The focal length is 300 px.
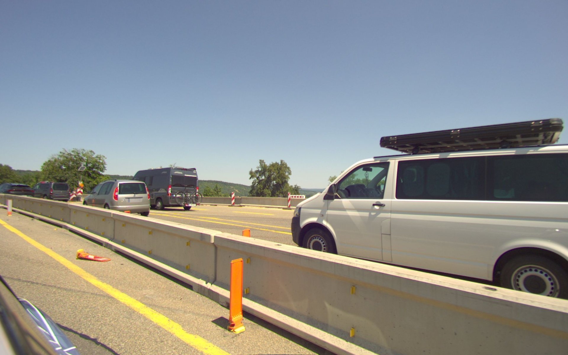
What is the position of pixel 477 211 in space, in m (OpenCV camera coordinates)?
(2.48, 0.42, 3.70)

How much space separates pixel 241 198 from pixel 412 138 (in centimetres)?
2142

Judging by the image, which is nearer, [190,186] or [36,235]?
[36,235]

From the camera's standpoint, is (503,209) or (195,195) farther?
(195,195)

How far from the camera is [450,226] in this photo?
12.7ft

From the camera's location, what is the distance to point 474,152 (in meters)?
3.88

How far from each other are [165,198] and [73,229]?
788 cm

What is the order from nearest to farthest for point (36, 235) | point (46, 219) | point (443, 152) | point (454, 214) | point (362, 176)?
point (454, 214) → point (443, 152) → point (362, 176) → point (36, 235) → point (46, 219)

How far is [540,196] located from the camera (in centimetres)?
330

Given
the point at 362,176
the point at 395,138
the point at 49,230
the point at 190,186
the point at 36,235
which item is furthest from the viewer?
the point at 190,186

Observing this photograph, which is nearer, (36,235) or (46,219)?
(36,235)

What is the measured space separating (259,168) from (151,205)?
60264mm

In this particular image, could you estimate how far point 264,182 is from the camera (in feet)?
231

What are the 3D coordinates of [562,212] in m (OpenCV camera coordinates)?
(3.07, 0.38, 3.20)

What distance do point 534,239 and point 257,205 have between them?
20702 millimetres

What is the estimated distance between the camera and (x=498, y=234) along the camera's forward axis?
139 inches

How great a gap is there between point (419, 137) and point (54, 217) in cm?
1186

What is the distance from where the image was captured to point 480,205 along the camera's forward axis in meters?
3.68

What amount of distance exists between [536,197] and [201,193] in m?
15.4

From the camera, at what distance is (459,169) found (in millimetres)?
4026

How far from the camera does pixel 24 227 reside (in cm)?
983

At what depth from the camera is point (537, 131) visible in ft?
11.6

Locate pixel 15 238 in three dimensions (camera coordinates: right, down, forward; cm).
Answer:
(-706, 161, 789)
